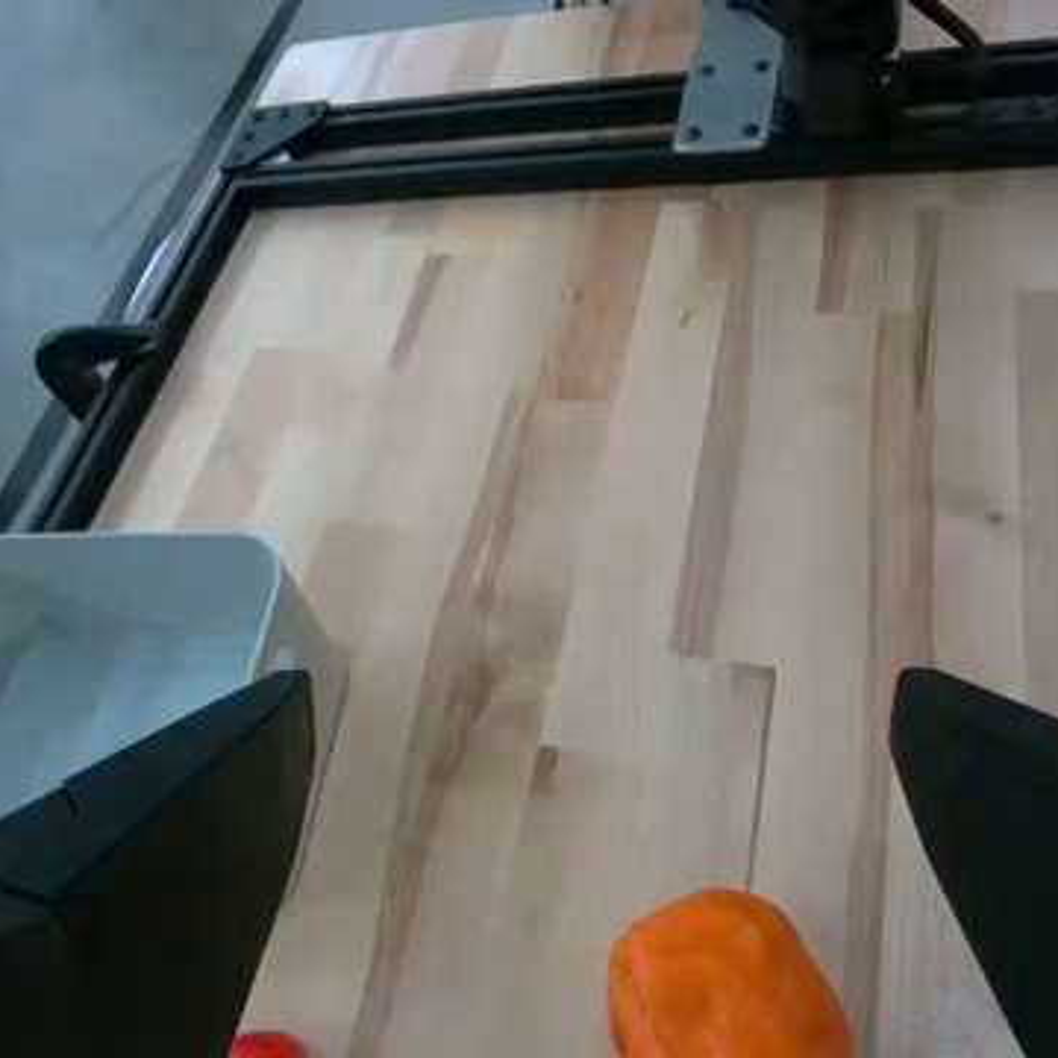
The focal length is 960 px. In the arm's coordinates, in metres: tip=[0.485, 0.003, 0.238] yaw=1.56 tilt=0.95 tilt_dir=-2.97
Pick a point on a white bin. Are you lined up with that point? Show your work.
White bin: pixel (39, 645)
Going straight down, the gripper lands at: (733, 971)
Gap right in the picture ≈ -0.320 m
Gap up in the picture ≈ 0.167 m
Picture right, in the arm's axes = (cos(yaw), sin(yaw)) = (cos(1.56), sin(1.56)) = (0.011, 1.000)
Picture up, in the arm's axes = (-sin(yaw), cos(yaw)) = (-1.000, 0.011)
Move = gap right * picture right + gap up * picture up = -0.320 * (0.011, 1.000) + 0.167 * (-1.000, 0.011) = (-0.171, -0.318) m
New position = tip + move = (0.485, 0.003) + (-0.171, -0.318) = (0.314, -0.315) m
Distance to move = sqrt((-0.171)^2 + (-0.318)^2) = 0.361 m
Lined up (within 0.02 m)? 0.361 >= 0.02, so no
